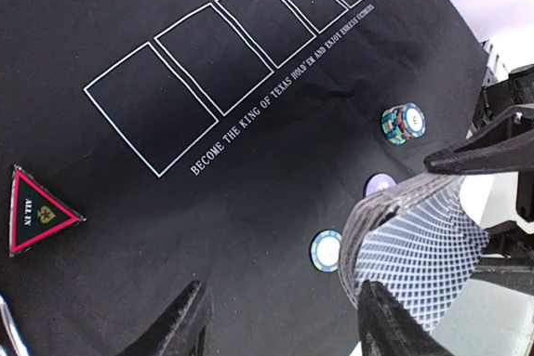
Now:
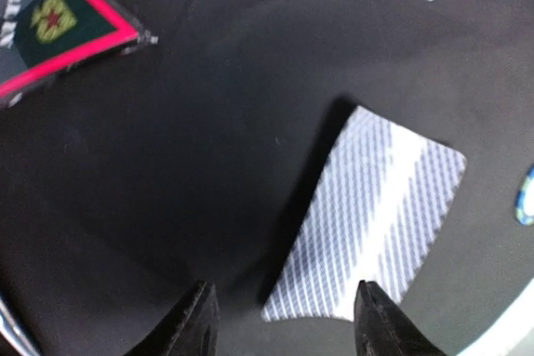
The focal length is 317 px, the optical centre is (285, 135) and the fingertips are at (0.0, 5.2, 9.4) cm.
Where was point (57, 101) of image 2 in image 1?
[52, 246]
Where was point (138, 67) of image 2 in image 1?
[81, 230]
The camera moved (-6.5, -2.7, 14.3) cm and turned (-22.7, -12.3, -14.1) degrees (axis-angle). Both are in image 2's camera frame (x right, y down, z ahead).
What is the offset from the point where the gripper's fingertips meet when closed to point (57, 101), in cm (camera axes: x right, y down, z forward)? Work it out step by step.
Match in image 1: (52, 246)
Lens distortion: too large to triangulate
Depth by eye: about 7.7 cm
Right of the camera: about -6.8 cm
Down from the camera: about -1.0 cm
From the fingertips = (right, down, depth) - fingertips = (-6.8, -1.0, 7.7) - (0.0, 5.2, 9.4) = (-6.8, -6.2, -1.7) cm
Would closing now pinch that exact spot? no
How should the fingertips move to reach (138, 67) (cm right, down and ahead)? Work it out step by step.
Match in image 1: (81, 230)
Lens distortion: too large to triangulate
Depth by eye: about 8.3 cm
Right of the camera: about -4.2 cm
Down from the camera: about -2.0 cm
From the fingertips = (right, down, depth) - fingertips = (-4.2, -2.0, 8.3) - (0.0, 5.2, 9.4) = (-4.2, -7.2, -1.1) cm
Would closing now pinch that exact spot? no
